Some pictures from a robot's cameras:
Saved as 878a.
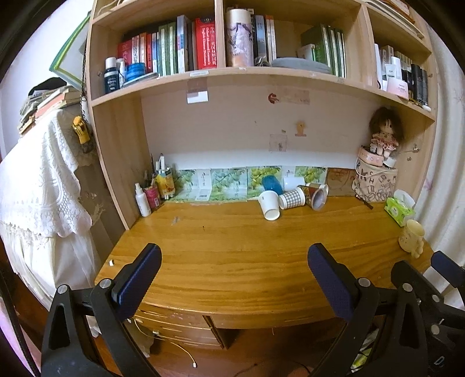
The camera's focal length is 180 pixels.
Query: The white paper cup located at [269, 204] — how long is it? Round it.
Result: 4 in
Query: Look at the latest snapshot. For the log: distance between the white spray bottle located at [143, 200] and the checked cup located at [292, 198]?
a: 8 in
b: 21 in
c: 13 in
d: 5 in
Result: b
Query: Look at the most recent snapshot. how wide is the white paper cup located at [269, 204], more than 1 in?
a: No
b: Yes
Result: b
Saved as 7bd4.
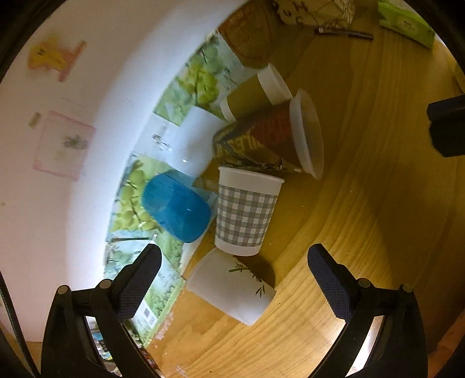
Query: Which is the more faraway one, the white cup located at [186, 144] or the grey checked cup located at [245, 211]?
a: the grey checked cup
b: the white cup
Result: b
